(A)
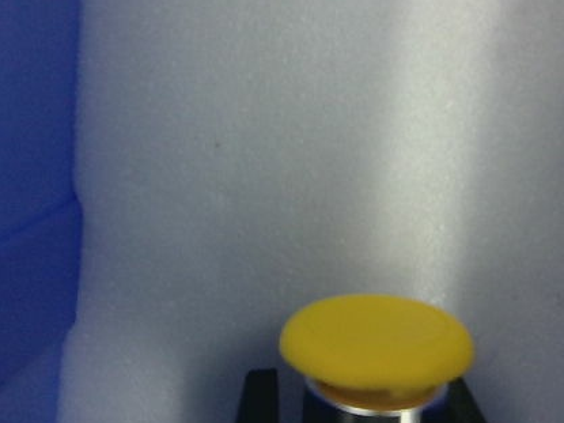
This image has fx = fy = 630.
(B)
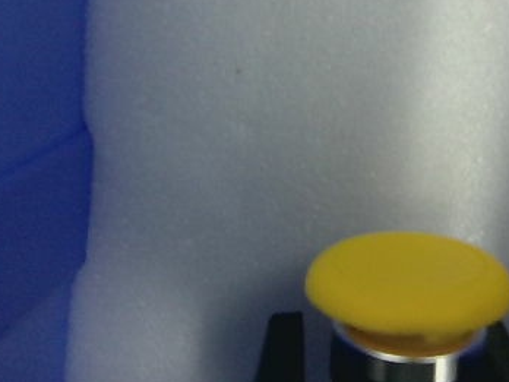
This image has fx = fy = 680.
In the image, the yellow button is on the right.
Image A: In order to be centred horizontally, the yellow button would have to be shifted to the left.
